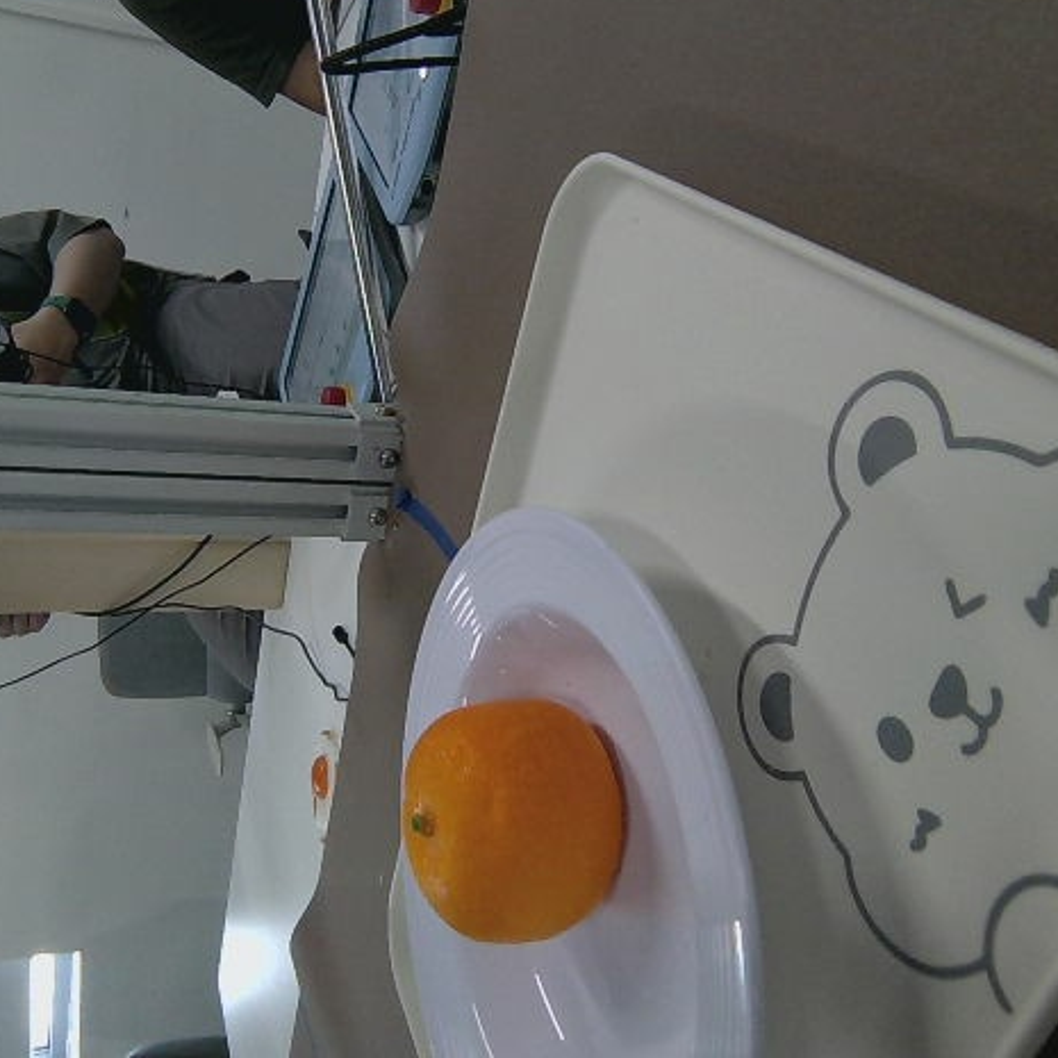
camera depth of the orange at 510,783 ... 0.298m
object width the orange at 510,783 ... 0.066m
